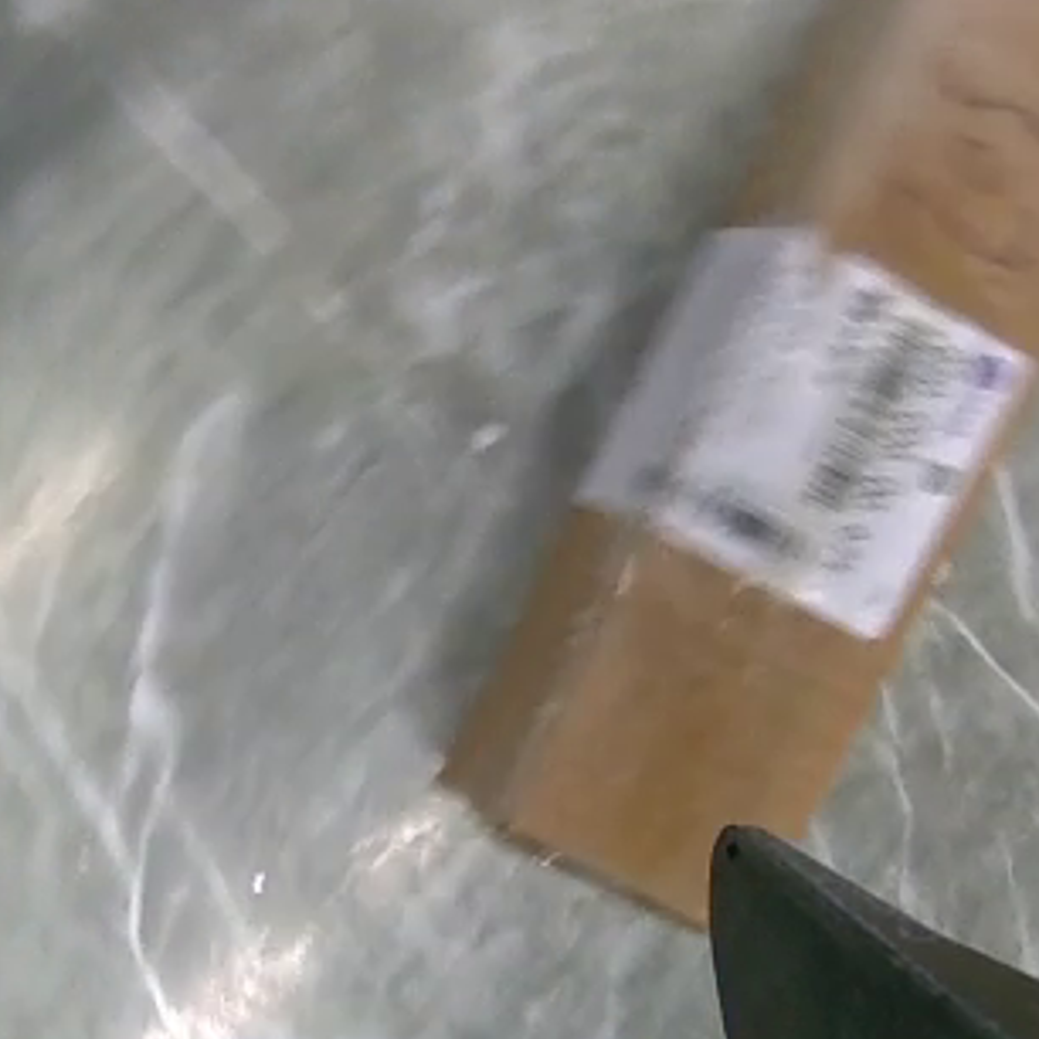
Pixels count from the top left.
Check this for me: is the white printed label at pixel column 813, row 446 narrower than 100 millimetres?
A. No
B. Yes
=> B
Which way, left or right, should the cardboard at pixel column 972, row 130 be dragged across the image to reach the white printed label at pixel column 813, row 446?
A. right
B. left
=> B
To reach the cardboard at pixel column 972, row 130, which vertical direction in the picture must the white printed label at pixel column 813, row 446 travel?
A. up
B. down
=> A
